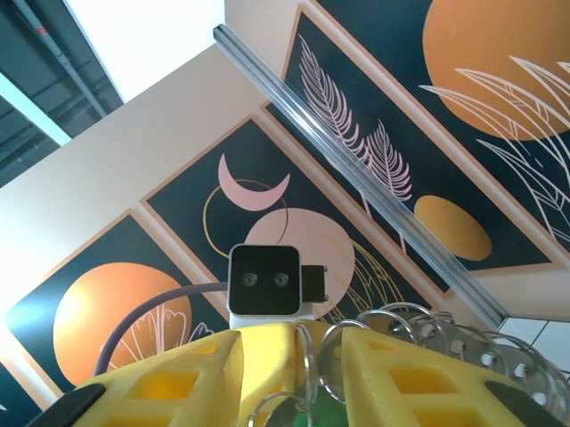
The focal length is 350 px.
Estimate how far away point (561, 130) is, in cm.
42.4
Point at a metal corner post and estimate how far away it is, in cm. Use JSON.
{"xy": [286, 100], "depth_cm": 82.6}
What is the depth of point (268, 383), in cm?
10.4
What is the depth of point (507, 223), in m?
0.598
